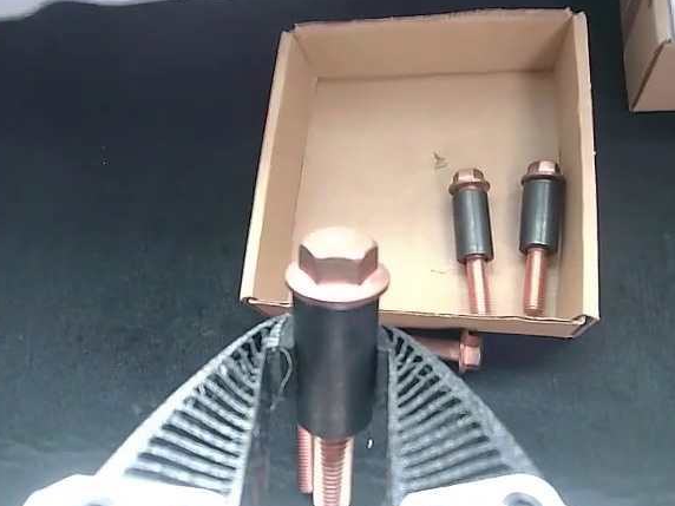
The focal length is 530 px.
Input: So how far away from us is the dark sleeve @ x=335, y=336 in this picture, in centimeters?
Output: That's 11.2 cm.
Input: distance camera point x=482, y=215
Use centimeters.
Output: 26.0 cm.
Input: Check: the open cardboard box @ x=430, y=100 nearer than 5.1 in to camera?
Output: no
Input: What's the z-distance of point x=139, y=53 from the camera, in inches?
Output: 14.2 in, roughly.
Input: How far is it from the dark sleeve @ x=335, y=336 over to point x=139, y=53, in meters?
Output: They're about 0.320 m apart.
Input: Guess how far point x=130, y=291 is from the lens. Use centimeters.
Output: Approximately 30.5 cm.
